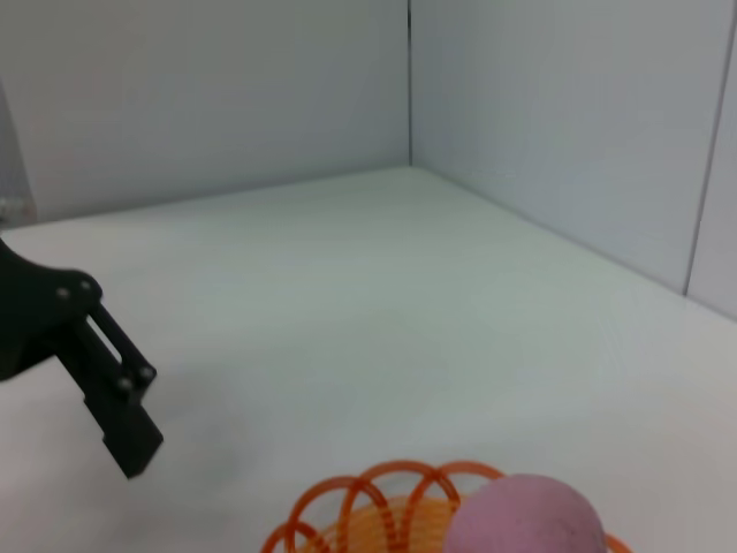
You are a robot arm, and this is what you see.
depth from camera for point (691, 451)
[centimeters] About 34.2 centimeters.
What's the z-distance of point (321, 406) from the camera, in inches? About 15.1 inches.
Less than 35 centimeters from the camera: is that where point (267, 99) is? No.
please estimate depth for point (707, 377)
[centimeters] About 39.8 centimeters.
